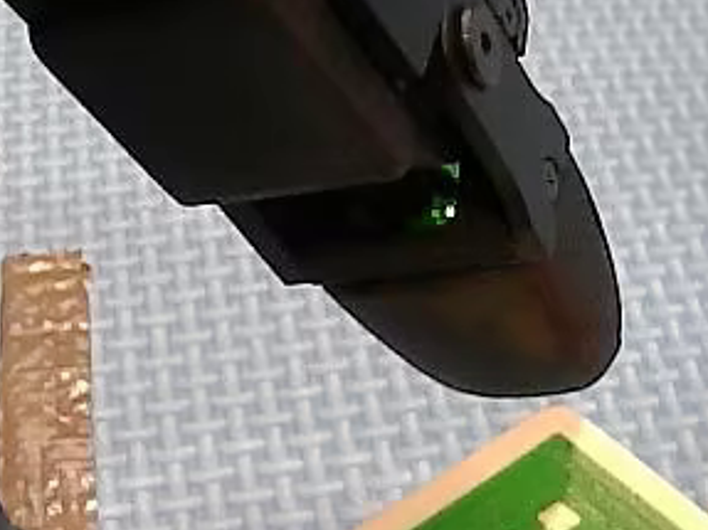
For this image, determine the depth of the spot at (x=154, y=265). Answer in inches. Estimated at 8.8in.
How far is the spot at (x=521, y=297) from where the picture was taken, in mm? About 143mm.
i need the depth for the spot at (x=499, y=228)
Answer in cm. That's 13.7cm.
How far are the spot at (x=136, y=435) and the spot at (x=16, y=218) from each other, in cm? Roughly 4.3cm in a straight line.
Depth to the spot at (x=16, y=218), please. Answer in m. Its depth is about 0.230m.
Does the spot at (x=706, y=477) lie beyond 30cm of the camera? nope
